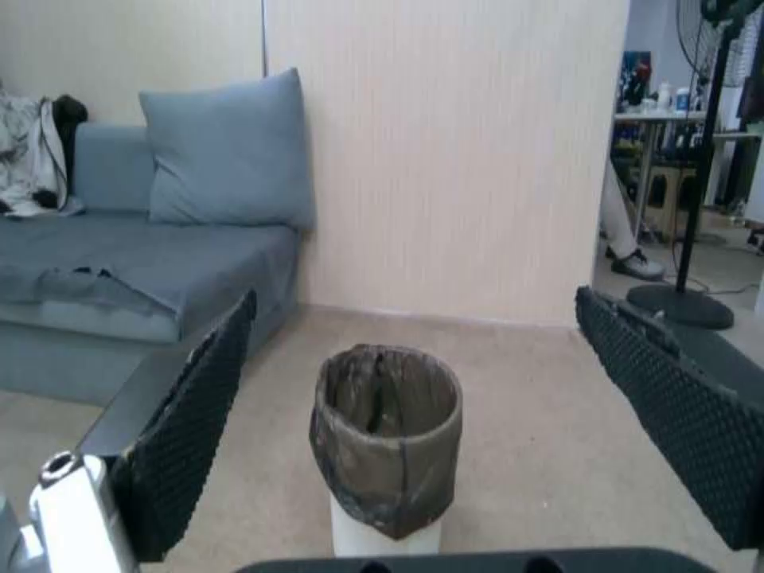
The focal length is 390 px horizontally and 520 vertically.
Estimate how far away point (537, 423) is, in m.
1.068
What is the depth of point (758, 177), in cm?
337.3
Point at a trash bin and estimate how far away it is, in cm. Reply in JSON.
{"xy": [386, 419], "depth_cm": 75.3}
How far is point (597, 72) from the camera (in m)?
1.378
